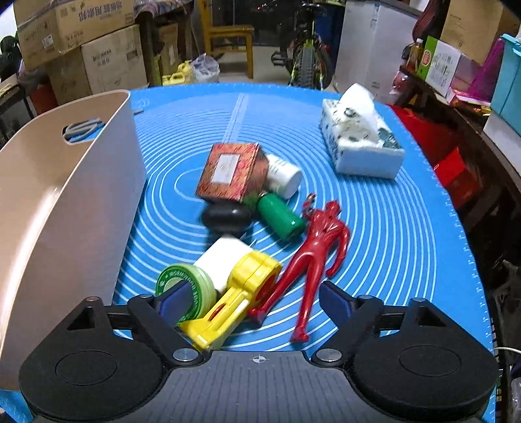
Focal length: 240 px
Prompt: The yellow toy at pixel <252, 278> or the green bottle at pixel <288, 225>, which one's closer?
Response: the yellow toy

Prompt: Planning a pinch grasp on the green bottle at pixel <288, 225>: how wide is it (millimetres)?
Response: approx. 25 mm

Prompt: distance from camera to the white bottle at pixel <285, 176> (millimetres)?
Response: approx. 241 mm

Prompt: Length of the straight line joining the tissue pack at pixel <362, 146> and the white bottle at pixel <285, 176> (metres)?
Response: approx. 0.109 m

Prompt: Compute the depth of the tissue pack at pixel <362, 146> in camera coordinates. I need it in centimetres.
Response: approx. 26.0 cm

